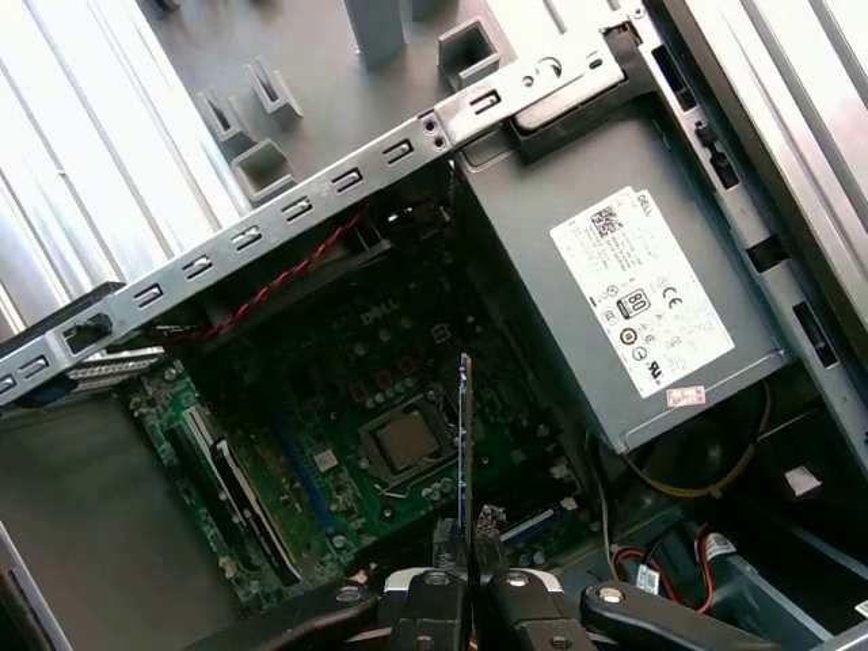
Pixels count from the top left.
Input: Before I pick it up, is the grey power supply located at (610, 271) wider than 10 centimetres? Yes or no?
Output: no
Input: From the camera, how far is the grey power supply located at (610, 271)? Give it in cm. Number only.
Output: 21.4
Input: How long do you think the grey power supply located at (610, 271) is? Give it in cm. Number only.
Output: 11.9
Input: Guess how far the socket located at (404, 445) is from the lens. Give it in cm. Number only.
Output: 35.5
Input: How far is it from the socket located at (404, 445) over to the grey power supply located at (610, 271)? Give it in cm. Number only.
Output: 19.4
